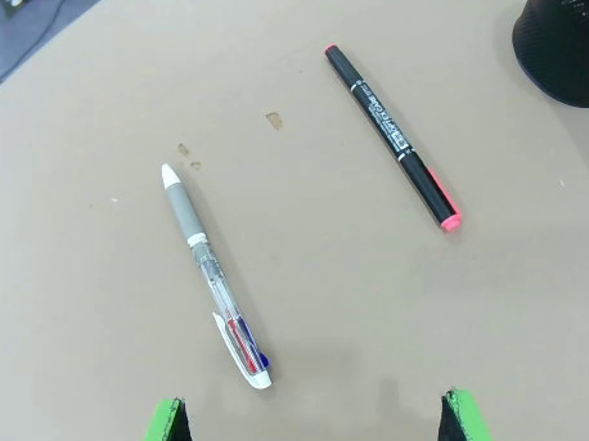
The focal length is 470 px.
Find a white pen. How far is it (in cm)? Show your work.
Location: (215, 279)
Edge pixels: (162, 175), (264, 389)
Size in pixels = sqrt((264 - 162)**2 + (389 - 175)**2) = 237 px
True size ~ 13.7 cm
Distance = focal length * true size / size in pixels = 470 * 13.7 / 237 = 27.2 cm
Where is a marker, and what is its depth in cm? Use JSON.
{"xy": [394, 138], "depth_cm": 24.7}
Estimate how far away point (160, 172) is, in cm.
27.4
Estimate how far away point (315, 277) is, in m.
0.252
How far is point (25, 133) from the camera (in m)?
0.295
